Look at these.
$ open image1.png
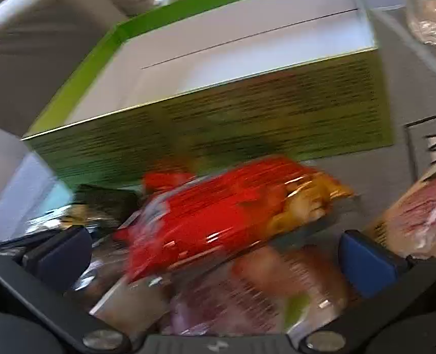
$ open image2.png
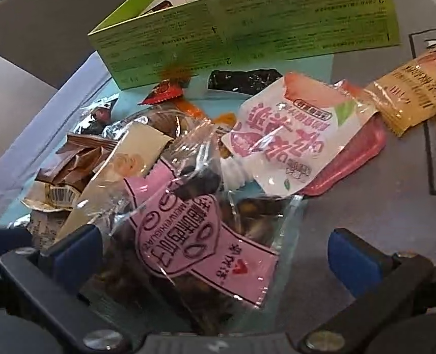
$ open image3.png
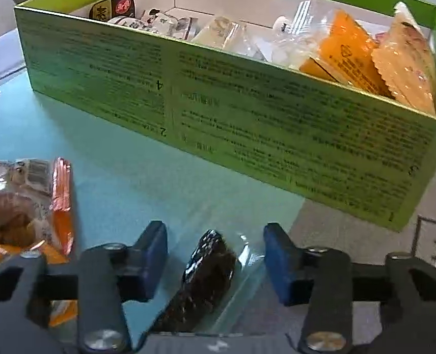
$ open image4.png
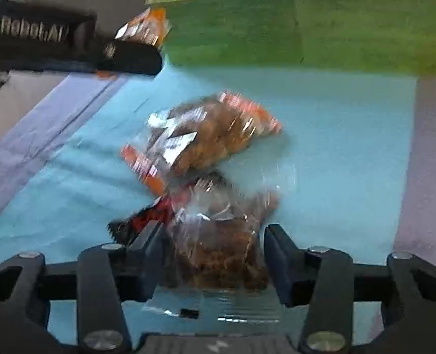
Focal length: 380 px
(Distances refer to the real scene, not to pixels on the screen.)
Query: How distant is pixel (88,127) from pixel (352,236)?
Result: Around 223 millimeters.
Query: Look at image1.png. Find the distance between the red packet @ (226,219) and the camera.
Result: Around 153 millimeters.
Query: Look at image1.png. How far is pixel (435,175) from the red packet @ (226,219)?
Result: Around 83 millimeters.
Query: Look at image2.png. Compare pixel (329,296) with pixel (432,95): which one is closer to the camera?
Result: Pixel (329,296).
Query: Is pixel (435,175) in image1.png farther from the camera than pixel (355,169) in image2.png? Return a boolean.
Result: False
